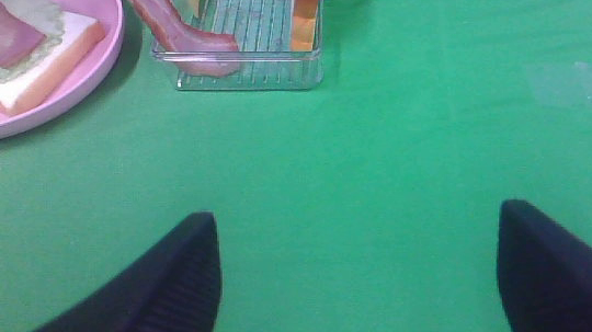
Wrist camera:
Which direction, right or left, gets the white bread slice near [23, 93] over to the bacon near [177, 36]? right
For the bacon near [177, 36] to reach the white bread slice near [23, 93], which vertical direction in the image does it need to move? down
